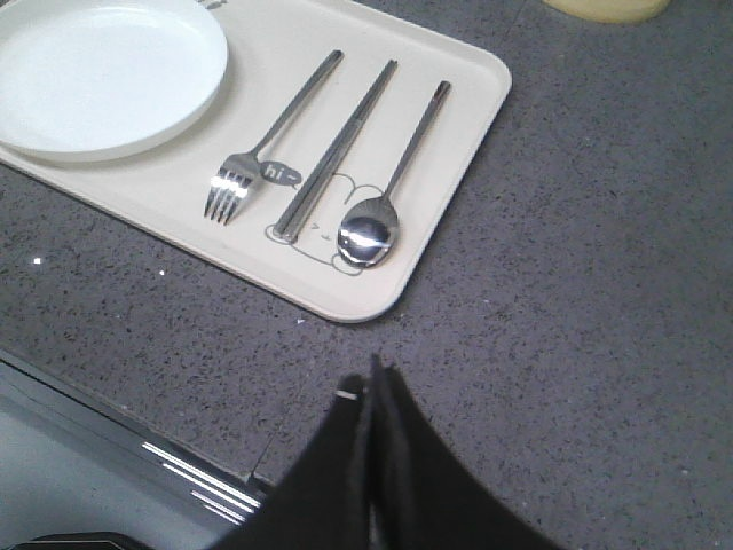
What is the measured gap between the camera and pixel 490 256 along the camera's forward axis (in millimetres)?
359

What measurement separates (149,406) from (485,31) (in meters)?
0.393

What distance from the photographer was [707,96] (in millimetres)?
458

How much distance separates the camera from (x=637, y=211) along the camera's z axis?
0.388 meters

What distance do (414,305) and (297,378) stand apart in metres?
0.082

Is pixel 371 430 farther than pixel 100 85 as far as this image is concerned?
No

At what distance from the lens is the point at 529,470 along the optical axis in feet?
0.952

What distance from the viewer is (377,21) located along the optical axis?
0.467 meters

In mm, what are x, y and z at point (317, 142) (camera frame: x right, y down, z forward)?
(-32, -84, 399)

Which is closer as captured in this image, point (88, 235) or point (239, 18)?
point (88, 235)

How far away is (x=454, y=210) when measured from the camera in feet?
1.240

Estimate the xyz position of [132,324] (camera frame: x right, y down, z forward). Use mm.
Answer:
(-129, 35, 317)

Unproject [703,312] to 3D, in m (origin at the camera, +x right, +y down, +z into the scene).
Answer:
(0.208, 0.031, 0.348)

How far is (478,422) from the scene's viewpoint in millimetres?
301

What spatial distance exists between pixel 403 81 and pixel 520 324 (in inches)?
8.42

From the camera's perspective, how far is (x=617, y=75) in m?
0.465

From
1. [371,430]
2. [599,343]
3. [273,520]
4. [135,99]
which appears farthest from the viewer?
[135,99]

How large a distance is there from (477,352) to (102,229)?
0.237 m

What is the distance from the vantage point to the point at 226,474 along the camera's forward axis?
0.282 metres

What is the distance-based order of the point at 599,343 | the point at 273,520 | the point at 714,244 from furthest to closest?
the point at 714,244, the point at 599,343, the point at 273,520

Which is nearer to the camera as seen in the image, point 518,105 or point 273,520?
point 273,520

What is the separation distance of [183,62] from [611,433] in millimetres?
382

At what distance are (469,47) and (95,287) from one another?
32.4cm
